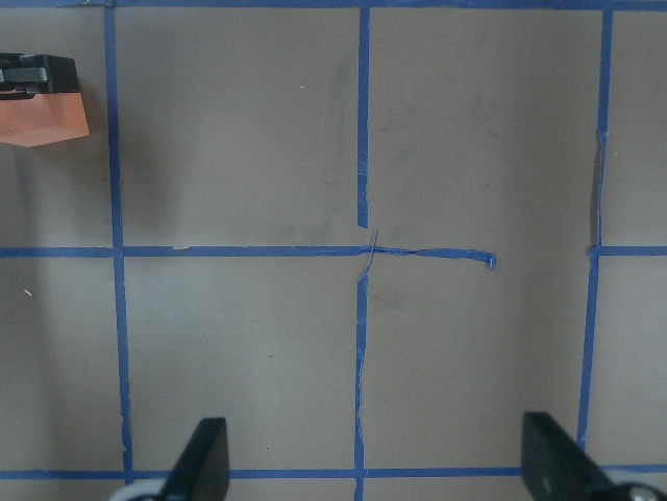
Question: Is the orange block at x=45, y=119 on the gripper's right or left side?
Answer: Left

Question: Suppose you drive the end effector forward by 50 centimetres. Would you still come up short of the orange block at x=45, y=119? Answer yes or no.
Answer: No

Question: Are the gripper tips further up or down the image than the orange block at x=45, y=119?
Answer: Down

